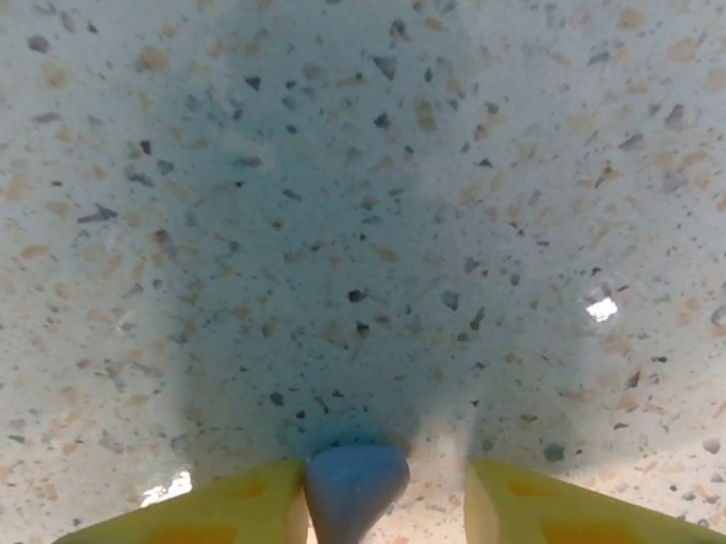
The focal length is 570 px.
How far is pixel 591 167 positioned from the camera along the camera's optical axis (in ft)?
0.262

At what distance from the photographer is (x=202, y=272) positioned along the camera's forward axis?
83 mm

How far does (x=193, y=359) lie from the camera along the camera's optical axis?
87 millimetres

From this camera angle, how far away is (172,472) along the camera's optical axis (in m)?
0.093

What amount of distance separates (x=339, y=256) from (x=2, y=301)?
4.9 centimetres

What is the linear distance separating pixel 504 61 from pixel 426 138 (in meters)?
0.014

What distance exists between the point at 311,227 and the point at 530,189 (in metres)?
0.032

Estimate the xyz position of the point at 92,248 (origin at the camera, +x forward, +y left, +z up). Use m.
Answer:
(0.081, 0.038, 0.003)

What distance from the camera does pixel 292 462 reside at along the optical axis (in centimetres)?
8.8

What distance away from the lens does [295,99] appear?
0.249 ft

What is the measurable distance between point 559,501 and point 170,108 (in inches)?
2.87

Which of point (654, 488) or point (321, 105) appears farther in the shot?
point (654, 488)

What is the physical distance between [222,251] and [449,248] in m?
0.033

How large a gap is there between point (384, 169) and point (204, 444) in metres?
0.052

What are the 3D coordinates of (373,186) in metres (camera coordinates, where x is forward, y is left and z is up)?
(0.080, -0.002, 0.012)

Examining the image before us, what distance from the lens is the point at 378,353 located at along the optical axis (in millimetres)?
88

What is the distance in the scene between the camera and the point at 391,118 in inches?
3.03

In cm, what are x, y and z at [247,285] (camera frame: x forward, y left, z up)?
(8.4, 1.7, -0.2)

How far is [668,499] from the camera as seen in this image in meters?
0.098
